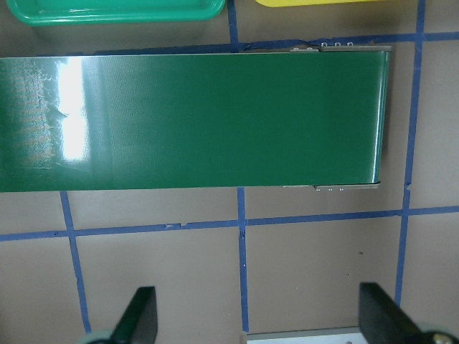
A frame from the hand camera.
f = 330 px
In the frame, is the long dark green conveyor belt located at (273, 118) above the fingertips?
Yes.

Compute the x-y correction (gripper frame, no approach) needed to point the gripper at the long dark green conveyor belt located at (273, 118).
You'd move 0.035 meters right and 0.093 meters up.

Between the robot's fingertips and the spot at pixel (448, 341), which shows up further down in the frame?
In the frame, the spot at pixel (448, 341) appears further down.

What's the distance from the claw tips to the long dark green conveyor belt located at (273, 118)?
It measures 0.249 meters.

